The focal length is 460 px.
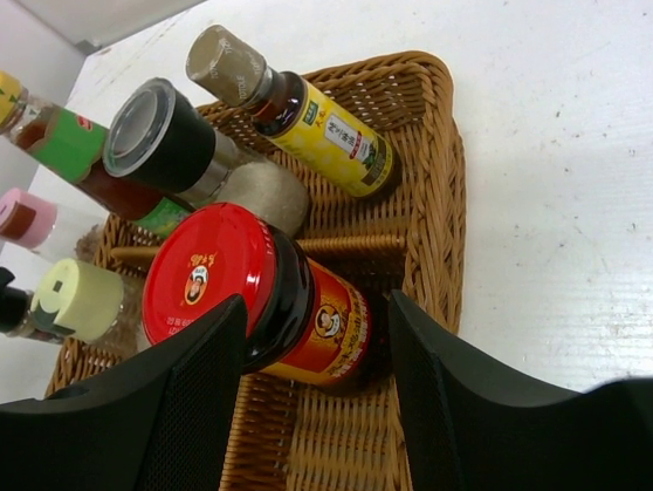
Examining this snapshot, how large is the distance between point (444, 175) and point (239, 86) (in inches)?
4.31

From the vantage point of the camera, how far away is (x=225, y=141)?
28.9cm

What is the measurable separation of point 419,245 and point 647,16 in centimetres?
20.9

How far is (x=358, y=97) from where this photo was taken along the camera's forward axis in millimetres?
315

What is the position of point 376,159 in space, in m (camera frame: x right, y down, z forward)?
(0.031, -0.053, 0.283)

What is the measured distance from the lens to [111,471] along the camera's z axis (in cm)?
6.3

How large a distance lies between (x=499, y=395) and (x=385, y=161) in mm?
236

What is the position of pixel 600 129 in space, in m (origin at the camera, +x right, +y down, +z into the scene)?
(0.160, -0.068, 0.264)

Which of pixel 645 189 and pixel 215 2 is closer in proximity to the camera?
pixel 645 189

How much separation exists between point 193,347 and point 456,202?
213 millimetres

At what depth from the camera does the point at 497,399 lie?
0.06 m

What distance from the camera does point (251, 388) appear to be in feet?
0.84

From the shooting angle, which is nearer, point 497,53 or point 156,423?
point 156,423

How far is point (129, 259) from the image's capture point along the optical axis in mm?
367

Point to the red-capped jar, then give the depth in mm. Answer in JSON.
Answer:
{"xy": [219, 274], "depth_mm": 174}

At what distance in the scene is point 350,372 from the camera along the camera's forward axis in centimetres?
23.2

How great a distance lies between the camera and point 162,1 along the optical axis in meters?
0.67

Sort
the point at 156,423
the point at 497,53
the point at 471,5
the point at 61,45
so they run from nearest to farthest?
the point at 156,423
the point at 497,53
the point at 471,5
the point at 61,45

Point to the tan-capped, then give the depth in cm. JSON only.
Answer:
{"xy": [227, 63], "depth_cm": 20.4}
